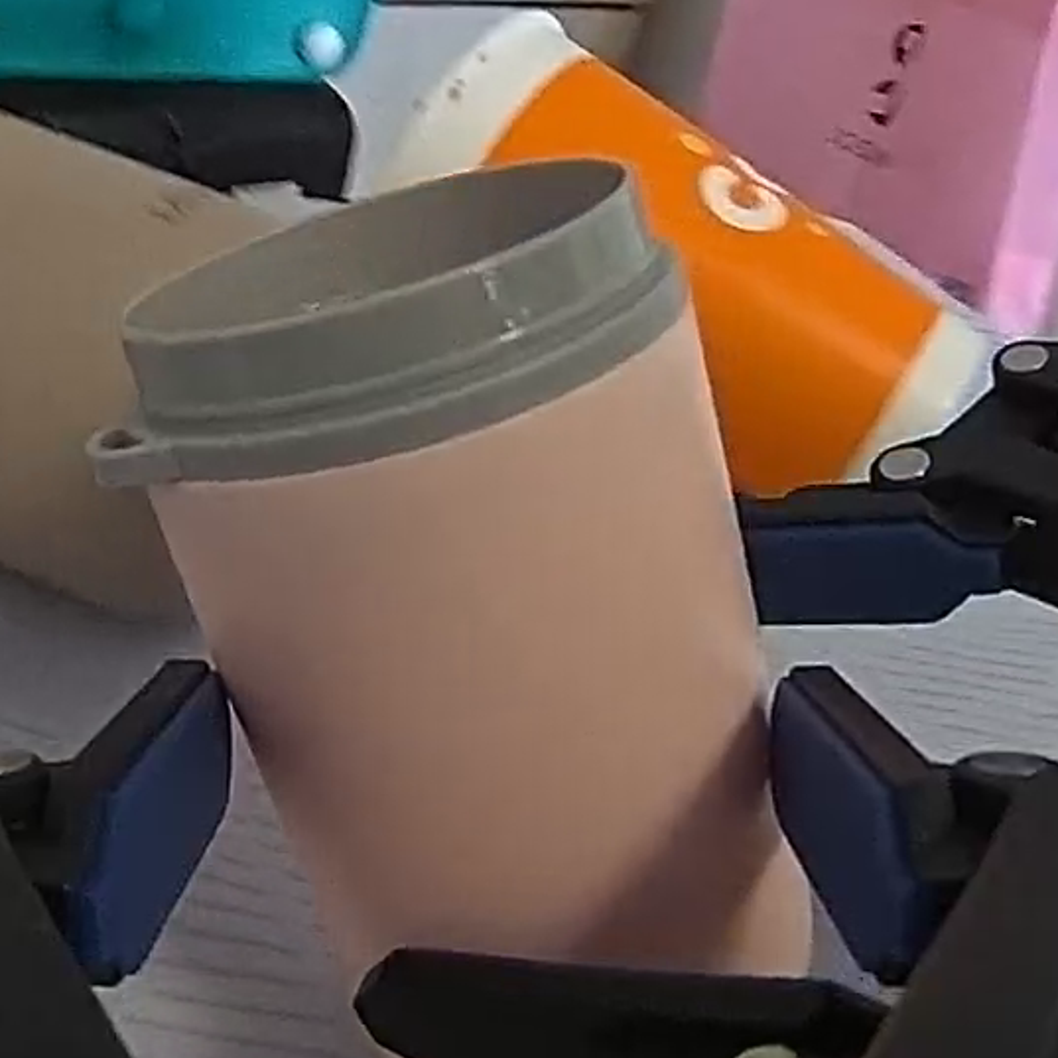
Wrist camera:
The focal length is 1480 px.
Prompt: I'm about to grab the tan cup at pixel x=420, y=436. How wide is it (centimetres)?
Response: 5.3 cm

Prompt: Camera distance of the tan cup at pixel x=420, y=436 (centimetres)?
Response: 12.8 cm

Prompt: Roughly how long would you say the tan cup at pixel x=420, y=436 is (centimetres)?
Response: 8.2 cm

